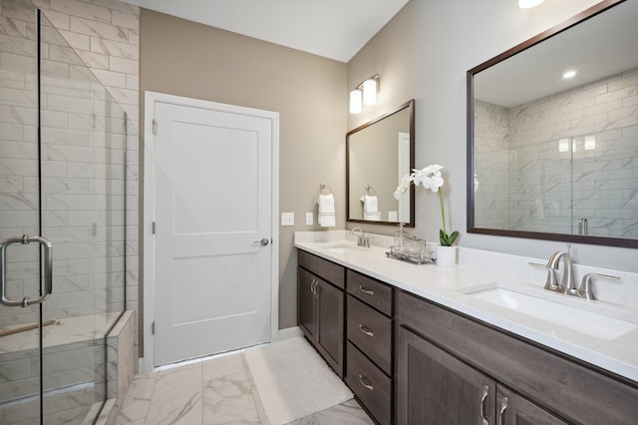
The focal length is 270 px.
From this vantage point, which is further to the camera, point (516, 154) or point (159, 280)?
point (159, 280)

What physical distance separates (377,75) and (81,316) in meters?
2.61

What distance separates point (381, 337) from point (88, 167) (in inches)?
75.6

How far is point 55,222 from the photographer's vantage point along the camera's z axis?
1.30 meters

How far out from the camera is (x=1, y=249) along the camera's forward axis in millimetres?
1038

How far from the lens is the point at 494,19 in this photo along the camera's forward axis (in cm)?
142

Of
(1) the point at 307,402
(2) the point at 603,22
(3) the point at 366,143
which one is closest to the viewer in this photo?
(2) the point at 603,22

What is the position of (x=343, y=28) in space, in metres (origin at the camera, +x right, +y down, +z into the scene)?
(0.20, -1.52, 2.24)

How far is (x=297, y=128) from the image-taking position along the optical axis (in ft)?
8.27

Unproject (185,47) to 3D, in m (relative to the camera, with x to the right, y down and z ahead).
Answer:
(-1.05, -1.30, 2.14)

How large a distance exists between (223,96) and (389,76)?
1.37 metres

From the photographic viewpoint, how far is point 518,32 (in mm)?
1318

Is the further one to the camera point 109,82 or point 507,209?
point 109,82

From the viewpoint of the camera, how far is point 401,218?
204cm

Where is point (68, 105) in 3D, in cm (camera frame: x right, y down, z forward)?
(-130, -56, 141)

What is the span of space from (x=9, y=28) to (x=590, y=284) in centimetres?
259

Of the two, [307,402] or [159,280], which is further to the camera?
[159,280]

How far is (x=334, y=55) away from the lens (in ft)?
8.61

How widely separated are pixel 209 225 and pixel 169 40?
4.80ft

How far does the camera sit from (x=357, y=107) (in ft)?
8.11

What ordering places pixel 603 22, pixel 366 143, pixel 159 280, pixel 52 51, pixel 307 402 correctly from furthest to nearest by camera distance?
pixel 366 143
pixel 159 280
pixel 307 402
pixel 52 51
pixel 603 22

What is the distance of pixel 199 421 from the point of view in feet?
5.03

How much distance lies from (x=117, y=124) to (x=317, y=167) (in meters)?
1.58
